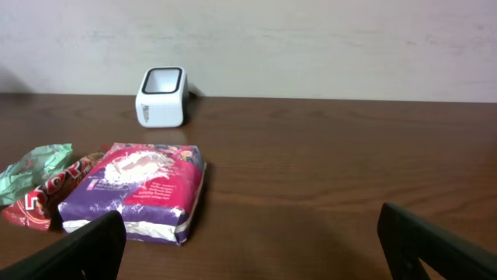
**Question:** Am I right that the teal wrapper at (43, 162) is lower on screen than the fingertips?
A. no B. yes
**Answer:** A. no

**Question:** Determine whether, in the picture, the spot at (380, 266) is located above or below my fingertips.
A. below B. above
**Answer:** A. below

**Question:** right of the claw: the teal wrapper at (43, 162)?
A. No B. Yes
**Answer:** A. No

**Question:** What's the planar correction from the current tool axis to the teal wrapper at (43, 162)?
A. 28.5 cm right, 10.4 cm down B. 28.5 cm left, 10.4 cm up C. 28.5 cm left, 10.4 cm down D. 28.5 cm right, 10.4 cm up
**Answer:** C. 28.5 cm left, 10.4 cm down

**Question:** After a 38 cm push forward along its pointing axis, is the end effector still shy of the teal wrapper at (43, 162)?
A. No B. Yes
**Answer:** A. No

